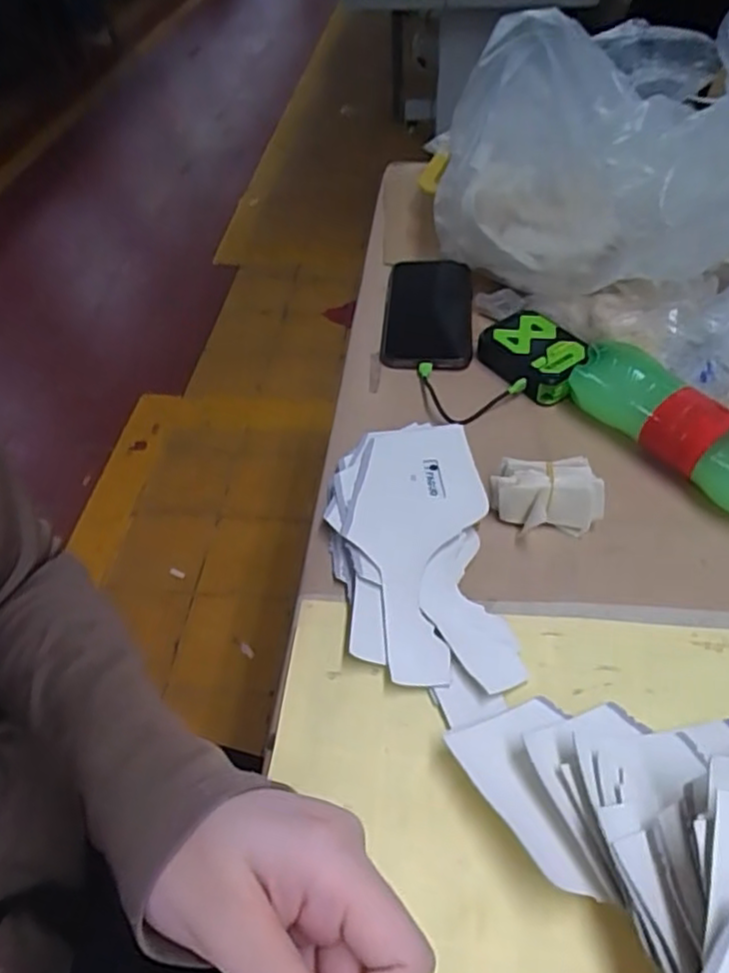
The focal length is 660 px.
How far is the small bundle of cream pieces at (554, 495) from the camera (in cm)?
46.7
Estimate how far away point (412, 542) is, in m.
0.435
